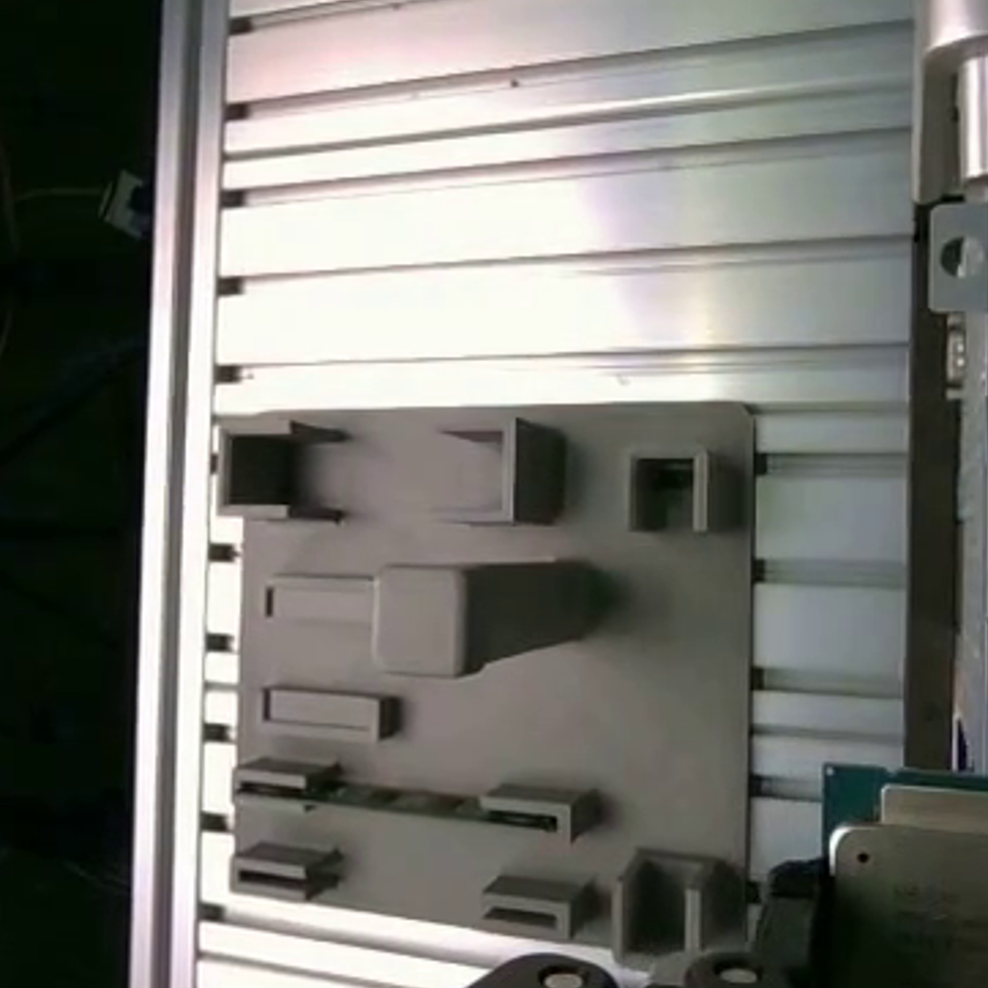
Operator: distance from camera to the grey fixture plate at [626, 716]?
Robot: 14.4 inches from the camera.
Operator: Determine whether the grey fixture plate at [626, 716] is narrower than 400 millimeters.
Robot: Yes
